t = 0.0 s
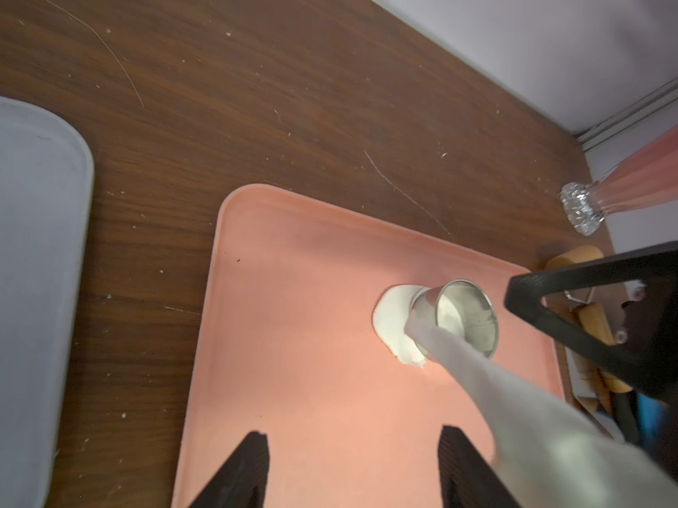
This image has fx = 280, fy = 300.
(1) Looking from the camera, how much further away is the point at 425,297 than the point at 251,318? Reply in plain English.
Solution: The point at 425,297 is farther by 65 millimeters.
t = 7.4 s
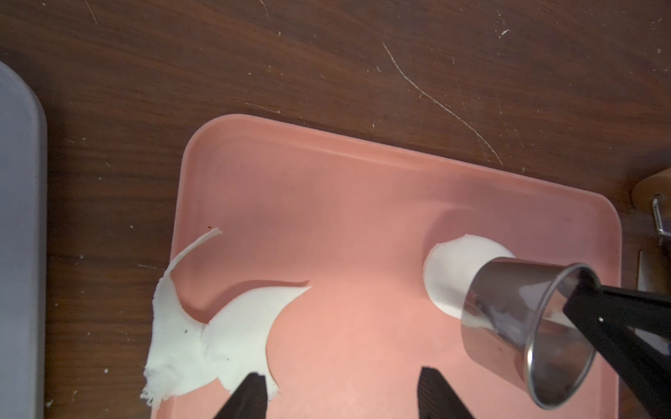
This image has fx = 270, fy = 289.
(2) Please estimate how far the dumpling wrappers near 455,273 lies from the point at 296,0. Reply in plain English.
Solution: It's about 221 millimeters.
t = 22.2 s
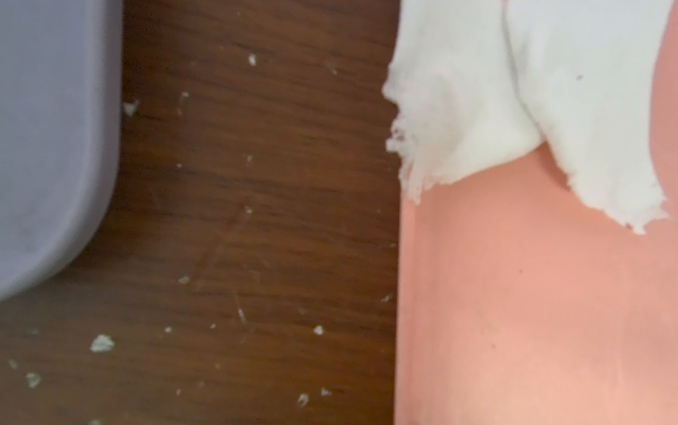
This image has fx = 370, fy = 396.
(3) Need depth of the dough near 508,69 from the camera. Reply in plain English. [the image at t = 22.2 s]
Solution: Somewhere near 86 millimeters.
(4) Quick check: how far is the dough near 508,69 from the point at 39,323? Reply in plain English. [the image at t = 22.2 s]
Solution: About 125 millimeters apart.
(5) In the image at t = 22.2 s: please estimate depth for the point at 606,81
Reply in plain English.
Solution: It's roughly 86 millimeters from the lens.
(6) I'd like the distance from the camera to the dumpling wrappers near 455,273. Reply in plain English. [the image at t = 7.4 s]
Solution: About 187 millimeters.
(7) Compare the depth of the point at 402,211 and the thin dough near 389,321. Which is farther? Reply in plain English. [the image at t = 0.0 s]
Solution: Farther: the point at 402,211
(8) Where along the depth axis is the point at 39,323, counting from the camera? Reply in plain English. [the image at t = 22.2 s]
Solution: The depth is 94 millimeters.
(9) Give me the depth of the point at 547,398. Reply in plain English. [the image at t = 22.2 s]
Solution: Maybe 92 millimeters.
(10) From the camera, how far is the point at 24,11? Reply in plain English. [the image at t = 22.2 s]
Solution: The point at 24,11 sits about 89 millimeters away.
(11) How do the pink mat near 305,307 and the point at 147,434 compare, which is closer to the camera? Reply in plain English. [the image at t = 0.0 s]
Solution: The point at 147,434 is nearer.
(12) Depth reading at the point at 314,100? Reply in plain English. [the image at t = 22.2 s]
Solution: Maybe 91 millimeters.
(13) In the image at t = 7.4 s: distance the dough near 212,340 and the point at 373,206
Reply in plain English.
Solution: Around 138 millimeters, point to point.
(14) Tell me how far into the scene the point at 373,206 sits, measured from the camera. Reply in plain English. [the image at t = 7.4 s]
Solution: 206 millimeters from the camera.
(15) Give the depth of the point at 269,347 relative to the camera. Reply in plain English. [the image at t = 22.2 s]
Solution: About 93 millimeters.
